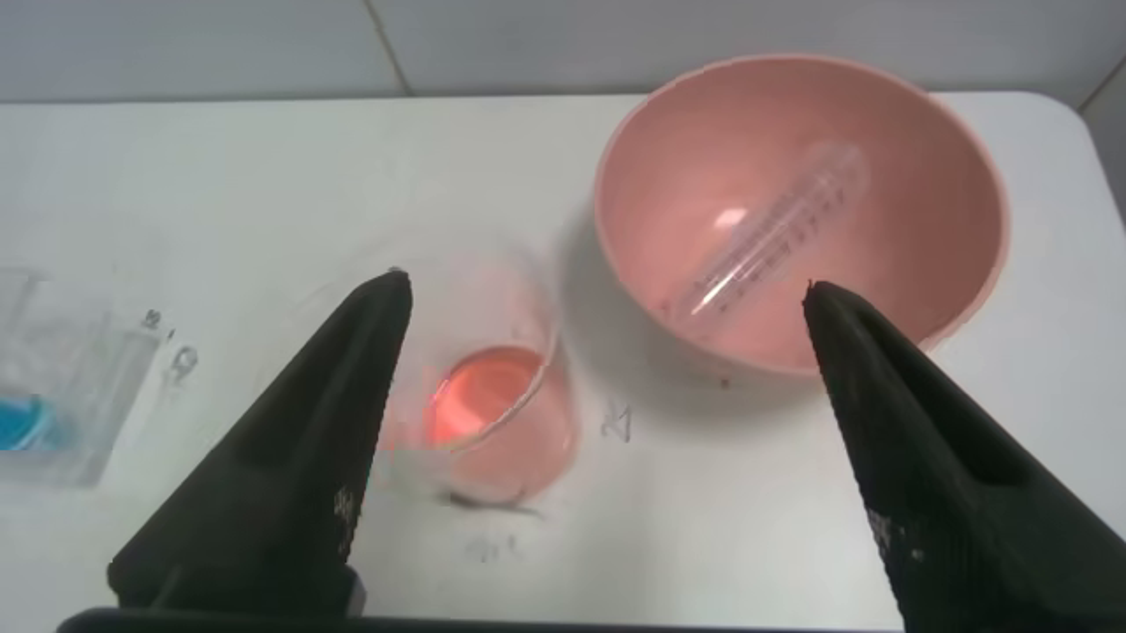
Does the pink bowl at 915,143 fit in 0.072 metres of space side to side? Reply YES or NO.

NO

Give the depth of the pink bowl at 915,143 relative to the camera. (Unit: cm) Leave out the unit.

23.6

